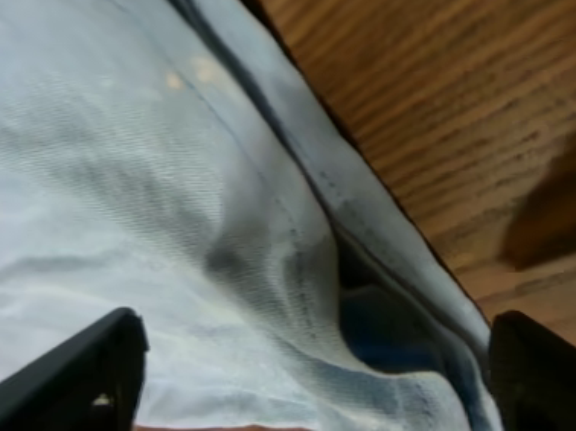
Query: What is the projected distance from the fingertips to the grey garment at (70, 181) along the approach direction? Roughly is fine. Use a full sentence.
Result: The approach depth from the fingertips to the grey garment at (70, 181) is about 4 centimeters.
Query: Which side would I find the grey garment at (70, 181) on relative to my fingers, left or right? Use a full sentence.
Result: To center on the grey garment at (70, 181), the arm must translate left.
